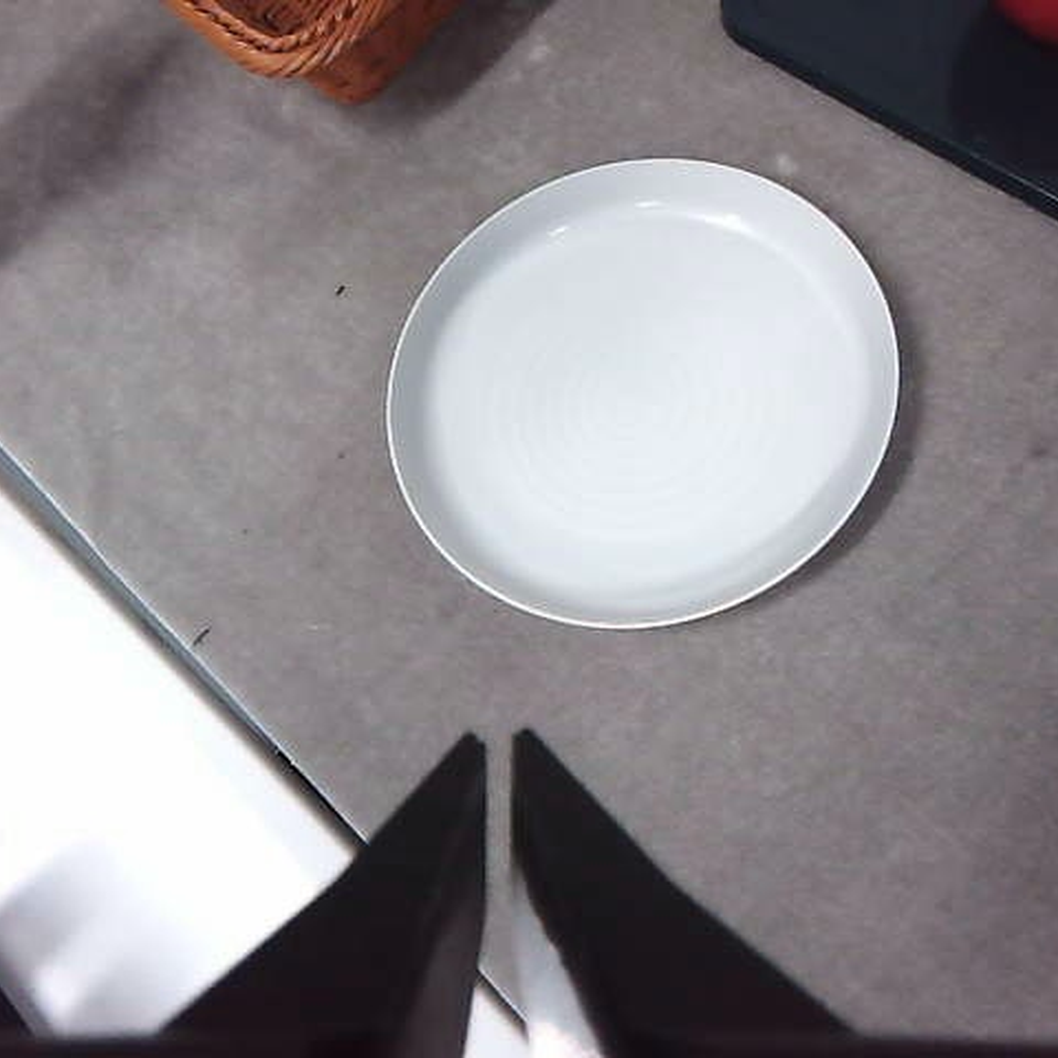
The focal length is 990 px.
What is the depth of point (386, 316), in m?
0.42
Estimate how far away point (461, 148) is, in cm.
43.5
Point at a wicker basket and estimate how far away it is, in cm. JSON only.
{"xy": [347, 45], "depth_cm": 39.1}
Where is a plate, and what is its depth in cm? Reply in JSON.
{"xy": [644, 375], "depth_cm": 37.7}
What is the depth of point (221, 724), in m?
0.39
